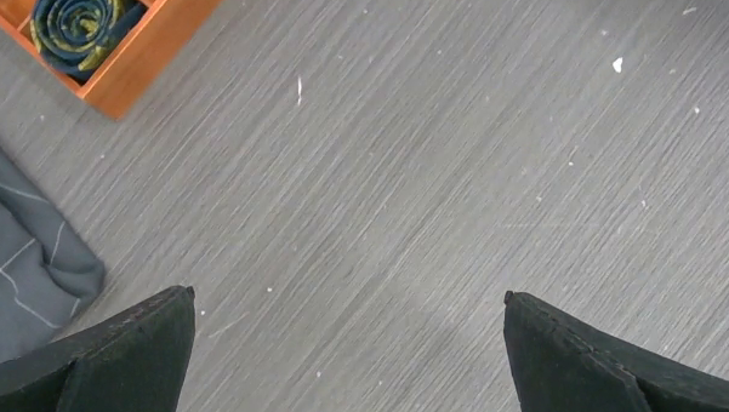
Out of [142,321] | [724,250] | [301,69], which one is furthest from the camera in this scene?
[301,69]

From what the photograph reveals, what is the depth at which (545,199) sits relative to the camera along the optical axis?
380mm

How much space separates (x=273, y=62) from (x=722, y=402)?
0.412 meters

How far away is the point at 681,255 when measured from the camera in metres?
0.359

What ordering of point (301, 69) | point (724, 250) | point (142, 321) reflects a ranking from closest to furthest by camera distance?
point (142, 321) → point (724, 250) → point (301, 69)

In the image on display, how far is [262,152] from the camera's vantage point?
418 millimetres

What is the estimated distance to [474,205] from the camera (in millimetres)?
386

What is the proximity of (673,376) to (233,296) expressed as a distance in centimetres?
35.0

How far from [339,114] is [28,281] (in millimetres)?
275

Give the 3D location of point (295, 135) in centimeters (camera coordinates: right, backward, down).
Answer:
(-5.5, -41.8, -5.6)

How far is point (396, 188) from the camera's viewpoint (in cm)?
39.7

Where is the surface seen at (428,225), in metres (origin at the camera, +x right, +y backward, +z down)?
(0.047, -0.388, 0.015)

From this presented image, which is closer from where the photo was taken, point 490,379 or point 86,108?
point 490,379

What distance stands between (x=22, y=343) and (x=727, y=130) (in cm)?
54.3

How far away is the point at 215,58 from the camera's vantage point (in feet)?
1.451

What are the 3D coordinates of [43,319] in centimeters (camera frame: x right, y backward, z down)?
(-24.6, -39.0, 8.7)

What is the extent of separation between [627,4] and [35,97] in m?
0.494

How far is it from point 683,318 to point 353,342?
8.90 inches

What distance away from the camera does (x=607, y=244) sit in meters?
0.367

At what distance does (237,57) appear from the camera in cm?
44.0

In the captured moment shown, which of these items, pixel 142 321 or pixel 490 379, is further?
pixel 490 379

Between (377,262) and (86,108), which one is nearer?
(377,262)

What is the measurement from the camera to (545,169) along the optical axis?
384 millimetres
